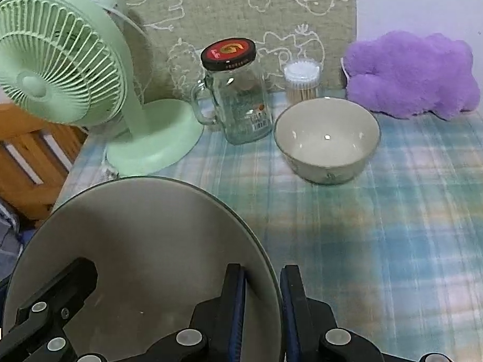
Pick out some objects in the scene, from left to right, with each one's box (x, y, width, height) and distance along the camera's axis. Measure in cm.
glass mug jar: [191, 38, 81, 107], 39.1 cm
beige round bowl: [275, 97, 105, 87], 41.6 cm
toothpick container: [284, 59, 37, 46], 44.5 cm
purple fluffy cushion: [344, 31, 136, 89], 42.6 cm

